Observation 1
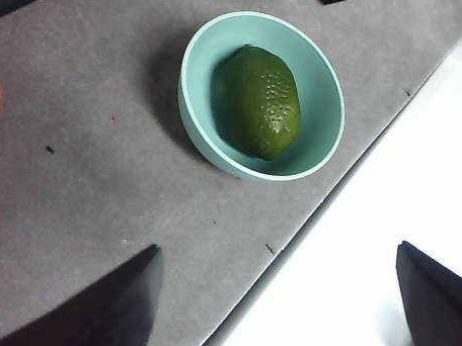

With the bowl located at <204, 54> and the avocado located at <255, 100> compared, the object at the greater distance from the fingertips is the bowl.
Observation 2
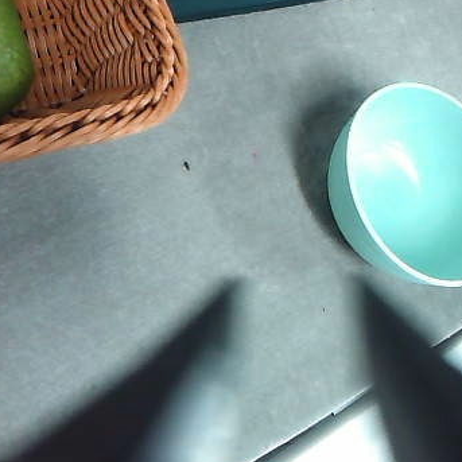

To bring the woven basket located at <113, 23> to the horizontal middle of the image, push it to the right.
